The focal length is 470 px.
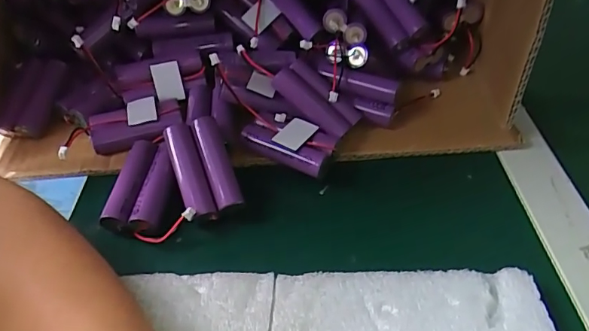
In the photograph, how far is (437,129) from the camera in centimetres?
36.2

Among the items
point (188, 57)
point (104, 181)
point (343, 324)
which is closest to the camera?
point (343, 324)

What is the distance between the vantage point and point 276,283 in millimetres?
259

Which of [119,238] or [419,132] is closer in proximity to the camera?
[119,238]

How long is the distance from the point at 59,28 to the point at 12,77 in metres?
0.06

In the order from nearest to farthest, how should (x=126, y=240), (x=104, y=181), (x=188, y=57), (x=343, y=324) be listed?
(x=343, y=324) < (x=126, y=240) < (x=104, y=181) < (x=188, y=57)

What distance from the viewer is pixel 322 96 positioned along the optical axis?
0.34 m

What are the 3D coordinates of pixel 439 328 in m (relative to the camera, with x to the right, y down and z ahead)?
(0.073, 0.082, 0.235)

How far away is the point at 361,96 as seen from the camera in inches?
14.21

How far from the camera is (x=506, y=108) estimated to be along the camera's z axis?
331 millimetres

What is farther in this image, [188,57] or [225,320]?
[188,57]

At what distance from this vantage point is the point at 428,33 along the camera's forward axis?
0.38 m

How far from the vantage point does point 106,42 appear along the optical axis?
15.34 inches

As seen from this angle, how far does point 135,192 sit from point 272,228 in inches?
3.54

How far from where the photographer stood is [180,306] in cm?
24.6

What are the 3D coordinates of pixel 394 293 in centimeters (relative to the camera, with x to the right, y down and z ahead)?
(5.4, 6.9, 25.4)

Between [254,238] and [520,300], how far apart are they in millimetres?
157

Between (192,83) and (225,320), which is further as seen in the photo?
(192,83)

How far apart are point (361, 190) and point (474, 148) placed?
0.312 feet

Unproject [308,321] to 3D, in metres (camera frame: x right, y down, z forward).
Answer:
(0.007, 0.080, 0.239)

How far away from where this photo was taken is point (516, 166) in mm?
345

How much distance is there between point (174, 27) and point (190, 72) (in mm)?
47
